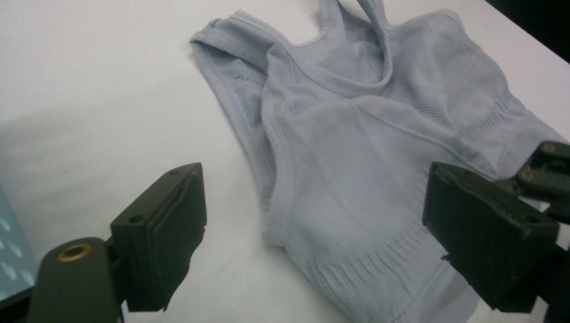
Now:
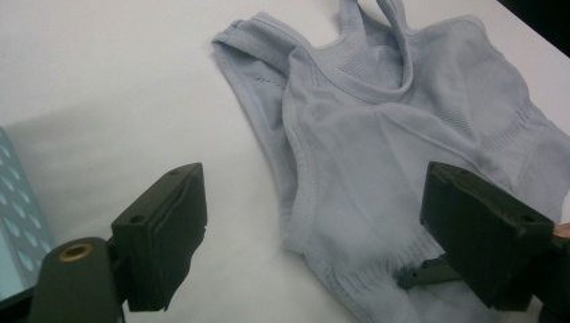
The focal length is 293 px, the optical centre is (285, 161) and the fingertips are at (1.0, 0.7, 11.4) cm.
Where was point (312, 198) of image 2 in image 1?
[290, 190]
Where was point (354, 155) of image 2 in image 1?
[332, 147]
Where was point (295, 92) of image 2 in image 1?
[273, 88]
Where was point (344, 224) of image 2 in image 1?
[324, 215]
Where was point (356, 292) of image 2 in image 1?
[340, 284]
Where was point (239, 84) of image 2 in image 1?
[218, 82]
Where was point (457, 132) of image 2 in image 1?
[435, 122]
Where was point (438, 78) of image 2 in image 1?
[415, 71]
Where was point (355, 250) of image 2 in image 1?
[337, 241]
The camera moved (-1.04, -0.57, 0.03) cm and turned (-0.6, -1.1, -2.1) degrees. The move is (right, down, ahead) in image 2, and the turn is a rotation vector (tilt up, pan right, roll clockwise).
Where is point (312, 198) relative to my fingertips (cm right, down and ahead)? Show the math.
Same point in image 1: (290, 190)
Lens distortion: small
Without the rotation = (290, 190) rotated by (0.6, 1.1, 2.1) degrees = (295, 187)
Disparity in x = 295 − 312 = -17 px
Pixels from centre = 295 − 285 = 10 px
Depth = (focal length × move right − pixels from centre × move ahead) ÷ disparity = (293 × (-1.04) − 10 × 0.03) ÷ (-17) = (-304.72 − 0.3) ÷ (-17) = -305.02 ÷ (-17) = 17.9 cm
Right of the camera = (x − centre x) × depth ÷ focal length = (312 − 285) × 17.9 ÷ 293 = 1.6 cm
Down from the camera = (y − centre y) × depth ÷ focal length = (198 − 161) × 17.9 ÷ 293 = 2.3 cm
Offset = (right, down, depth) − fingertips = (1.6, 2.3, 17.9) − (1.0, 0.7, 11.4) = (0.6, 1.6, 6.5) cm
Would the fingertips close on that exact spot? no
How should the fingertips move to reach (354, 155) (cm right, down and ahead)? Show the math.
Same point in image 1: (332, 147)
Lens distortion: small
Without the rotation = (332, 147) rotated by (0.6, 1.1, 2.1) degrees = (338, 146)
Disparity in x = 338 − 354 = -16 px
Pixels from centre = 338 − 285 = 53 px
Depth = (focal length × move right − pixels from centre × move ahead) ÷ disparity = (293 × (-1.04) − 53 × 0.03) ÷ (-16) = (-304.72 − 1.59) ÷ (-16) = -306.31 ÷ (-16) = 19.1 cm
Right of the camera = (x − centre x) × depth ÷ focal length = (354 − 285) × 19.1 ÷ 293 = 4.5 cm
Down from the camera = (y − centre y) × depth ÷ focal length = (155 − 161) × 19.1 ÷ 293 = -0.4 cm
Offset = (right, down, depth) − fingertips = (4.5, -0.4, 19.1) − (1.0, 0.7, 11.4) = (3.5, -1.1, 7.7) cm
Would the fingertips close on that exact spot? no
